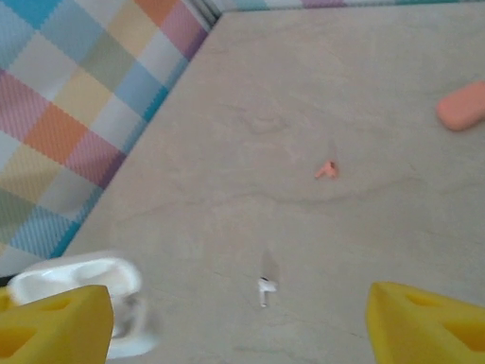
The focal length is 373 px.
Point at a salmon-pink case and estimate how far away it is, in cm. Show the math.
Location: (469, 106)
Edges: (460, 89), (478, 123)
Size in the image = sqrt((478 - 460)^2 + (123 - 89)^2) = 38 px
Real size ≈ 4.4 cm
Depth = focal length * real size / size in the image = 373 * 4.4 / 38 = 43.2 cm
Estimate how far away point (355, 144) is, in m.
0.478
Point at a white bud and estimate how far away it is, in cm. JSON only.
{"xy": [265, 289], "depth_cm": 43.9}
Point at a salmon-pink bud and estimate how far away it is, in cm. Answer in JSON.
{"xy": [326, 169], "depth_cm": 46.9}
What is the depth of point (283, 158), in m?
0.529
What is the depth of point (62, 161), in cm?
71.7
